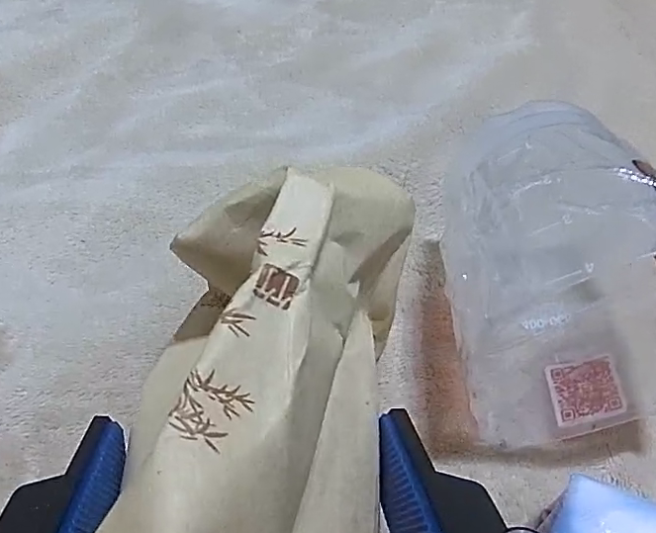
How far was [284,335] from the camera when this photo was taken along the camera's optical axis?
8.9 cm

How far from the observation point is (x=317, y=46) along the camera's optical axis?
28.3 centimetres

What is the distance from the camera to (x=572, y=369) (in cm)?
13.2

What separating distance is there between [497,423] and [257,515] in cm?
8.6

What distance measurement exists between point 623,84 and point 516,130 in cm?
18.9

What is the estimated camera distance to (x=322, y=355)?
98 millimetres

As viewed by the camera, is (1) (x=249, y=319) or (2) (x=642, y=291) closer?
(1) (x=249, y=319)

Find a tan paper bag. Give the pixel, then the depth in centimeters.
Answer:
(264, 412), 8.2 centimeters

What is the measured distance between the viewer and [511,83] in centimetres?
27.0

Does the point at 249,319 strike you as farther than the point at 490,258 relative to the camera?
No

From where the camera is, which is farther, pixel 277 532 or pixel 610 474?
pixel 610 474

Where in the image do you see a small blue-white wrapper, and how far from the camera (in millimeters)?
(630,531), 112 millimeters

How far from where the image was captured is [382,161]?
0.714 ft

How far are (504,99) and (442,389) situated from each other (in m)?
0.152

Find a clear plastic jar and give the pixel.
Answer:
(566, 304)

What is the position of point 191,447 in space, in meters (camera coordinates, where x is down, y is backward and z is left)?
(0.024, -0.077, 0.018)

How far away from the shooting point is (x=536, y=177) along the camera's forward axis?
137mm

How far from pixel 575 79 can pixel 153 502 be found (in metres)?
0.289

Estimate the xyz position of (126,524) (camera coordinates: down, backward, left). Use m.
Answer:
(0.033, -0.071, 0.025)

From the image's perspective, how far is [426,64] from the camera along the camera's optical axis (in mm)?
275
